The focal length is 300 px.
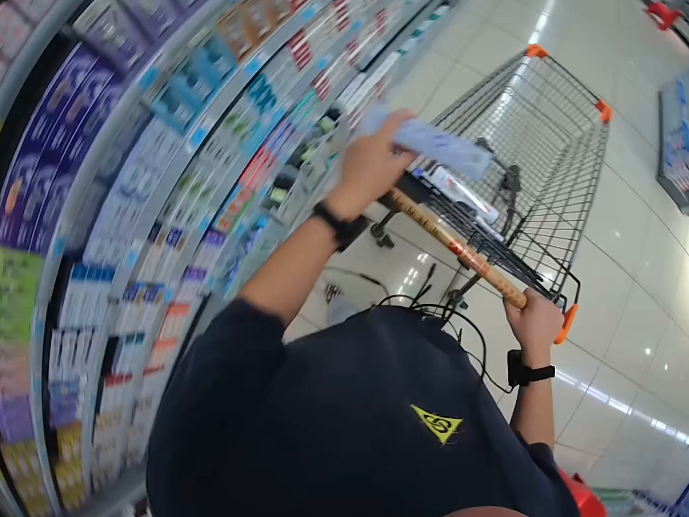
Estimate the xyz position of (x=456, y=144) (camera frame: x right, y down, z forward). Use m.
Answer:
(0.154, -0.159, 0.380)

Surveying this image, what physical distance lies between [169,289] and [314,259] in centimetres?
76.4

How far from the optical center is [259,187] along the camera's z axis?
44.36 inches

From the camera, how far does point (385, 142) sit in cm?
38.6

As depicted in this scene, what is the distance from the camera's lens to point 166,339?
3.398 ft

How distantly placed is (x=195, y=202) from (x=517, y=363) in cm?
92.5

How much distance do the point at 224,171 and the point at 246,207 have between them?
0.27m

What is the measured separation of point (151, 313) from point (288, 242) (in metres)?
0.76

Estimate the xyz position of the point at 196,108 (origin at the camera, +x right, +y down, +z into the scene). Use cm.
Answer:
(-37.4, -35.6, 61.6)

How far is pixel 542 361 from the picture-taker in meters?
0.41

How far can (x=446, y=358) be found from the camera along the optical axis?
0.49 metres

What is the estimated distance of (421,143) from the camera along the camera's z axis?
39.6cm

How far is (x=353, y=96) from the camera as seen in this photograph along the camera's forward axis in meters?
1.23

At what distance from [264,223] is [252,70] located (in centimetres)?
63.4

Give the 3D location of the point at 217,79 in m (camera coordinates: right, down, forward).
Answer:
(-0.332, -0.435, 0.613)

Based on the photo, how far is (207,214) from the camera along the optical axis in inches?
35.84

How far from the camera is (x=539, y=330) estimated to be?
1.390 ft
